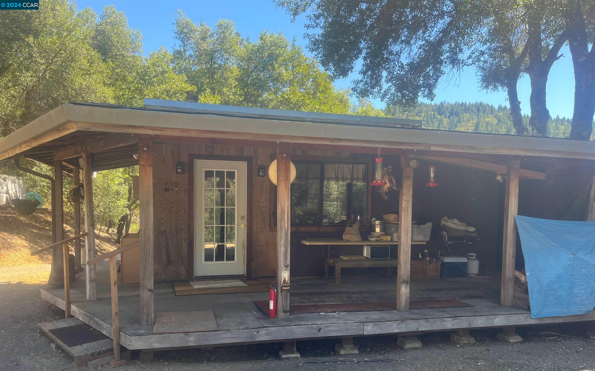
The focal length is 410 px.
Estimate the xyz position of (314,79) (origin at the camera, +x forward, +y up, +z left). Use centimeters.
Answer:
(2320, 602, -99)

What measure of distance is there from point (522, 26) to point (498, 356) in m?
9.73

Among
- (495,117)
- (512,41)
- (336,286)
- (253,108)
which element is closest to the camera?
(336,286)

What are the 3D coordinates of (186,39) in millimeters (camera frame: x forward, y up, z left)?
(26969, 9658, 7370)

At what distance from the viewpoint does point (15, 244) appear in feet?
37.3

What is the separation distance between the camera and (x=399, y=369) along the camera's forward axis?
4.22 meters

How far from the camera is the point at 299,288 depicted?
600cm

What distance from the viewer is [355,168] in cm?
701

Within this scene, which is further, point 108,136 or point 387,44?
point 387,44

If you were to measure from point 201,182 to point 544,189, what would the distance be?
5.86 metres

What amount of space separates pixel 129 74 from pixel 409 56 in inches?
540

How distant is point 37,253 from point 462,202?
6.77m

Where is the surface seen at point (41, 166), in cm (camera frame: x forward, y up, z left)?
(1213, 58, 763)

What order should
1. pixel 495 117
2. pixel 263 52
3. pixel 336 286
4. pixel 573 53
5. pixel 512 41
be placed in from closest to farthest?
pixel 336 286
pixel 573 53
pixel 512 41
pixel 263 52
pixel 495 117

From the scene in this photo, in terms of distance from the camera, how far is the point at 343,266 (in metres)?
6.38

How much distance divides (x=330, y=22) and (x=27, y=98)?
8.56 meters

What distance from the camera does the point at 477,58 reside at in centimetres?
1238

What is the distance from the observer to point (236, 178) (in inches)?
256

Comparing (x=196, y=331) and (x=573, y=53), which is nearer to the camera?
(x=196, y=331)

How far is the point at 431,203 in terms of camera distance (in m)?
7.36

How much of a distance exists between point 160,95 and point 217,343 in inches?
634

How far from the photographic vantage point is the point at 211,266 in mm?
6418

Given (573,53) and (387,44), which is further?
(387,44)
